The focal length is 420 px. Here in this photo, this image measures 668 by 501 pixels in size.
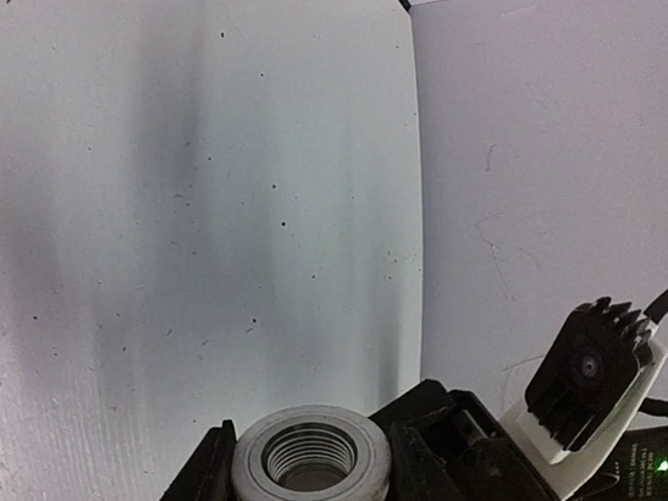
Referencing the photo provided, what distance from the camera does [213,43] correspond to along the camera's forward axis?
0.237 metres

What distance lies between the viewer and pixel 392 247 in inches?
20.89

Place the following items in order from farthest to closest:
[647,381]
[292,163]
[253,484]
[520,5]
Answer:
[520,5]
[292,163]
[647,381]
[253,484]

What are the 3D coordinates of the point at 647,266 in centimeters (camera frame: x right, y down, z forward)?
(49.2, 3.1, 52.4)

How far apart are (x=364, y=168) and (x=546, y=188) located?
0.336m

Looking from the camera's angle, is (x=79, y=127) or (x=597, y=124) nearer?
(x=79, y=127)

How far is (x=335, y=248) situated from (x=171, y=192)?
0.649 ft

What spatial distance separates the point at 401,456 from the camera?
75mm

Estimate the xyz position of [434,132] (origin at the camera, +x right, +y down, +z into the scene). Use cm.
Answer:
(17.0, -19.7, 66.9)

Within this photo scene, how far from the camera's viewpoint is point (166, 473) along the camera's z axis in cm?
20.6

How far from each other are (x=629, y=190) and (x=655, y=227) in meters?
0.073

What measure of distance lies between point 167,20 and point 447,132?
0.544 meters

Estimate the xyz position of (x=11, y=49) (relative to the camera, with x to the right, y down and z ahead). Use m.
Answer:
(-0.137, -0.084, 0.125)

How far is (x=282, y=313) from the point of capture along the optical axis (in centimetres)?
31.3

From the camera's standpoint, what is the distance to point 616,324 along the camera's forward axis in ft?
0.391

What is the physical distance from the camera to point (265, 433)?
83mm

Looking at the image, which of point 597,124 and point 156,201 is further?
point 597,124

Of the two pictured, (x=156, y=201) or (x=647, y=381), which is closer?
(x=647, y=381)

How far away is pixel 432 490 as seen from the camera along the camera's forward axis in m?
0.065

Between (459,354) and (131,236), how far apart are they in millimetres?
592

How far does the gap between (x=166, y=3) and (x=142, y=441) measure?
24.9 cm

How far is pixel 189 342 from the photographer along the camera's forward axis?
0.228m

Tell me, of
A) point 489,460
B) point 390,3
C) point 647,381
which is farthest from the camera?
point 390,3
